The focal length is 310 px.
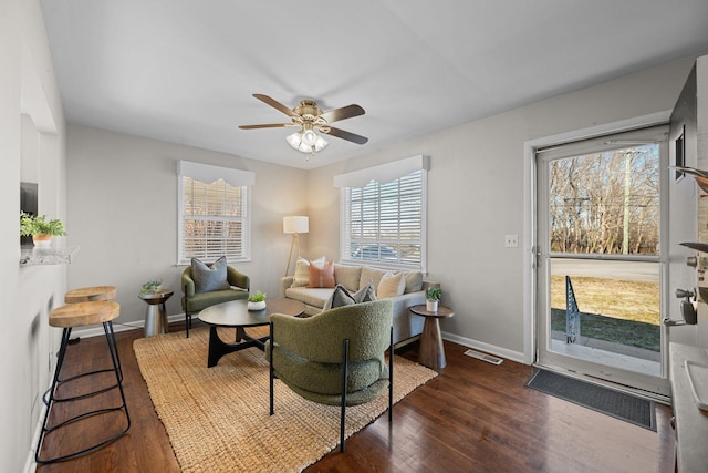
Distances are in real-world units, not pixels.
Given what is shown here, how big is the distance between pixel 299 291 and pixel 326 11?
320 cm

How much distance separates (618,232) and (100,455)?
387cm

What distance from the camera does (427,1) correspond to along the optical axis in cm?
168

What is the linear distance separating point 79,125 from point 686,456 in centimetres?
516

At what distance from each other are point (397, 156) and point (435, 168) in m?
0.64

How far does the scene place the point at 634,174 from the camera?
2.46m

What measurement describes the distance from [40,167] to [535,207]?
172 inches

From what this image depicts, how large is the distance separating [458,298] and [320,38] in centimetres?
283

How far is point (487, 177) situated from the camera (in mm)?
3225

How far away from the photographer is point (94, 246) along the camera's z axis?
3.68 metres

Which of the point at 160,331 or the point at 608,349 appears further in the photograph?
the point at 160,331

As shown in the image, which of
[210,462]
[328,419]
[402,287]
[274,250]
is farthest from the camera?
[274,250]

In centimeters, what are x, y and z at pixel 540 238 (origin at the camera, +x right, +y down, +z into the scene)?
(177, 2, 295)

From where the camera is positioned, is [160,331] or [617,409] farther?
[160,331]

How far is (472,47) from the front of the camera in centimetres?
208

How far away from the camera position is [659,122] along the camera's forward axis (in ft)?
7.52

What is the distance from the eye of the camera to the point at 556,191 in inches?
113

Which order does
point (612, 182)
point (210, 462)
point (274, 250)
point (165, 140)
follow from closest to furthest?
point (210, 462), point (612, 182), point (165, 140), point (274, 250)

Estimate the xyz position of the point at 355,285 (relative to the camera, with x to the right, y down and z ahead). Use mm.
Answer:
(23, 668, 4250)

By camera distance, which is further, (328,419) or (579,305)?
(579,305)

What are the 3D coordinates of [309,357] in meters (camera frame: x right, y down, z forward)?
(-0.26, 0.69, 1.77)

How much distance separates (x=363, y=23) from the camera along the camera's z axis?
186 cm

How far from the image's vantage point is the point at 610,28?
188 centimetres
